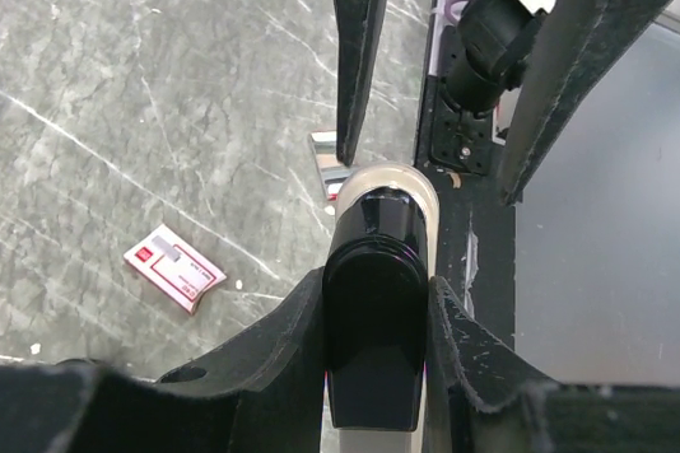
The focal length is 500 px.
Prompt: Give the pixel coordinates of a small red-and-white packet.
Response: [175, 270]

